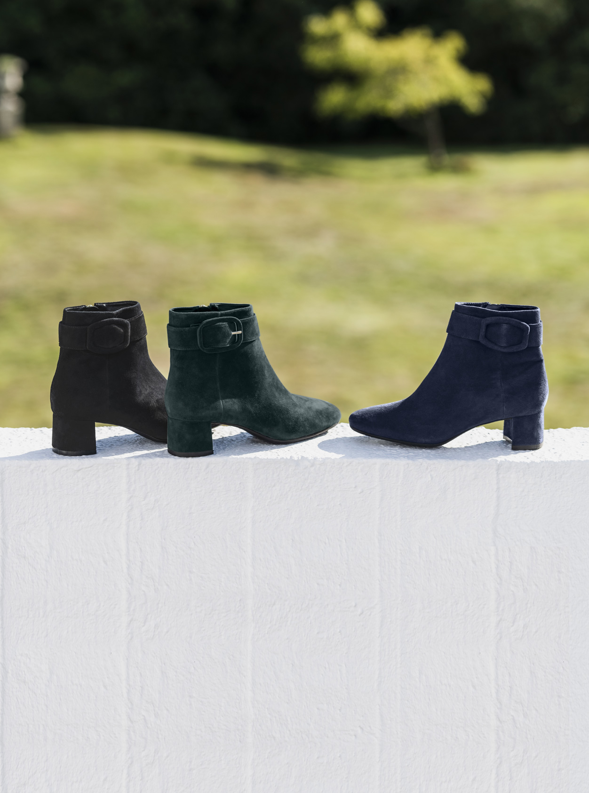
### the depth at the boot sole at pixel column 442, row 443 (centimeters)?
146.0

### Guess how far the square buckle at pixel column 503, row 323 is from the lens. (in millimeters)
1419

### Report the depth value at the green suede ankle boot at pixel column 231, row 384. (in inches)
56.2

